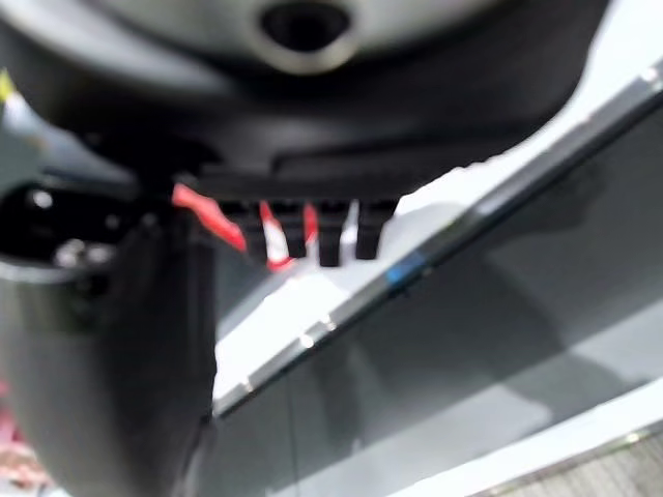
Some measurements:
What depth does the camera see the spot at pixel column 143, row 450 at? It's about 7.6 cm away.
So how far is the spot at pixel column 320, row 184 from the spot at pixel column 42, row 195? Just about 5.4 cm.
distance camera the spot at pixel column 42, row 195 Depth: 6.0 cm.
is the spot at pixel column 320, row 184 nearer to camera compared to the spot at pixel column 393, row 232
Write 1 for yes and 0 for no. 1
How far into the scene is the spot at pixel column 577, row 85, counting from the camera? Roughly 5.4 cm.
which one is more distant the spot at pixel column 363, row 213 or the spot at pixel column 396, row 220 The spot at pixel column 396, row 220 is further away.
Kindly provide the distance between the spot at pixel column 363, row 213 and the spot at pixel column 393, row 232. Close to 10.1 cm.
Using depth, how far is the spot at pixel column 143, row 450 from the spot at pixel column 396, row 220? About 17.1 cm apart.
